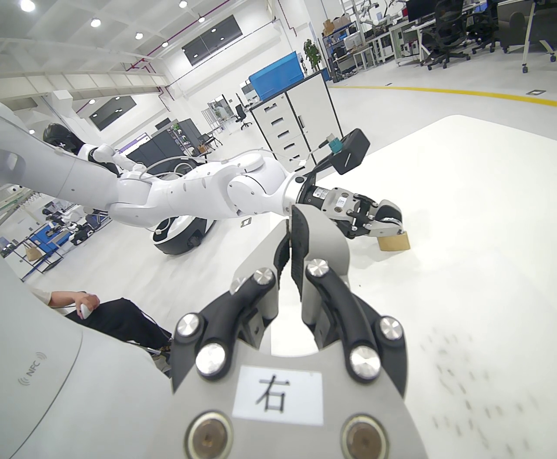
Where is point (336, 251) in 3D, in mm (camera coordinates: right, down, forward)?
(23, 14, 92)

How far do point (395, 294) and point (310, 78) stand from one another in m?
2.090

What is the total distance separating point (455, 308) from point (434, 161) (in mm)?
341

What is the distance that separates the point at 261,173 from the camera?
0.351 metres

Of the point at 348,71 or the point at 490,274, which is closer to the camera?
the point at 490,274

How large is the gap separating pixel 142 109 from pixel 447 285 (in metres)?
7.540

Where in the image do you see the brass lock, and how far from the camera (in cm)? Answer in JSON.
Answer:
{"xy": [393, 241], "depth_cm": 32.6}

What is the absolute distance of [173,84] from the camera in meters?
5.772

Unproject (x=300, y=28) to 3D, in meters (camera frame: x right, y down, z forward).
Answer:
(0.432, -5.191, 5.391)

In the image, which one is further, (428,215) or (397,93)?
(397,93)

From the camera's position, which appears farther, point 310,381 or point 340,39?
point 340,39

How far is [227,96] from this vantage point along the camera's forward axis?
5.969 meters

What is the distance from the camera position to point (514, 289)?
8.48 inches

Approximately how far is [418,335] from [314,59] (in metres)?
6.614

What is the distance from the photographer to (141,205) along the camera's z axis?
0.409 m

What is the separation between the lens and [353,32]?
189.88 inches

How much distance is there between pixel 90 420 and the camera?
0.208m

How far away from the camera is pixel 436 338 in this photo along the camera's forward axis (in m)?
0.220
